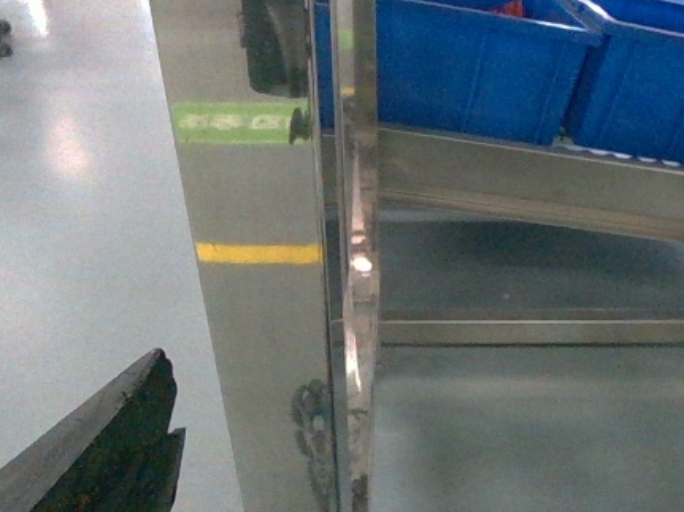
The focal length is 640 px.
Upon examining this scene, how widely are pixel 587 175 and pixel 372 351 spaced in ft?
1.267

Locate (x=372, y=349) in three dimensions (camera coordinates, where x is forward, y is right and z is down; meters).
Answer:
(0.674, 0.031, 0.097)

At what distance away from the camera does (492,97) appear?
2.687 ft

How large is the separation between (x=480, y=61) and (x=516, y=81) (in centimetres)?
5.6

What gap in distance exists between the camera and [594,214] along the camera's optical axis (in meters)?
0.853

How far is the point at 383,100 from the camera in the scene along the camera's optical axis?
2.751 feet

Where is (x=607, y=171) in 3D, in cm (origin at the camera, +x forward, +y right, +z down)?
(81.5, 34.7, -11.1)

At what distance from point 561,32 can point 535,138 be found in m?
0.145

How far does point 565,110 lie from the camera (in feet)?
2.879

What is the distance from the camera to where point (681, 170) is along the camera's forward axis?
0.814 meters

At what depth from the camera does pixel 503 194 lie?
844 millimetres

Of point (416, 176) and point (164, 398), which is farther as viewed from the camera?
point (416, 176)

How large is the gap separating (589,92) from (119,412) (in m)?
0.844

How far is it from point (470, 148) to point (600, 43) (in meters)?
0.214

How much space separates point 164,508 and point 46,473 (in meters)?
0.028

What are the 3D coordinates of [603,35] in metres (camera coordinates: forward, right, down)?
(0.778, 0.331, -0.281)

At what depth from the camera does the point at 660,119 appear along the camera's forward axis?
0.827 m

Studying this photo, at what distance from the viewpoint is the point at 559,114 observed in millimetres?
824

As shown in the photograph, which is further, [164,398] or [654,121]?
[654,121]

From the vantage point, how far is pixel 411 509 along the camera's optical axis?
28.56 inches
